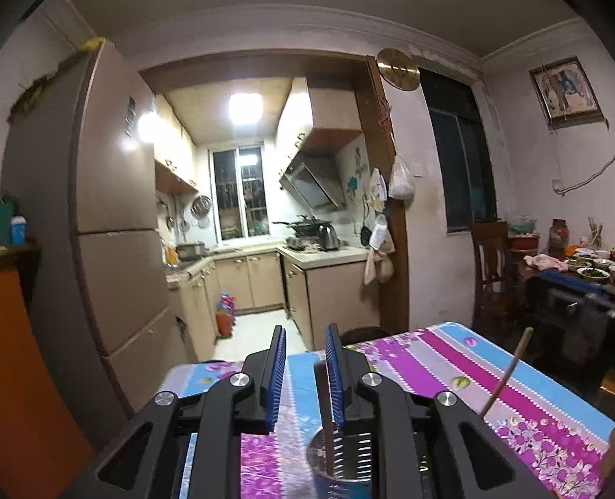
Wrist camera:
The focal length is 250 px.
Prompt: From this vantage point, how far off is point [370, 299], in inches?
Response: Roughly 67.5 inches.

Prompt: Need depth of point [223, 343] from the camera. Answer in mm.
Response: Roughly 2207 millimetres.

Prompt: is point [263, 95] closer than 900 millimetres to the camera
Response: No.

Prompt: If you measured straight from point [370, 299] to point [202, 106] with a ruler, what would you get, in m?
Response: Roughly 2.356 metres.

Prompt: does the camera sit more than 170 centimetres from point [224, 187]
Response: Yes.

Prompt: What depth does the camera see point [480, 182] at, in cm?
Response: Roughly 172.3 centimetres.

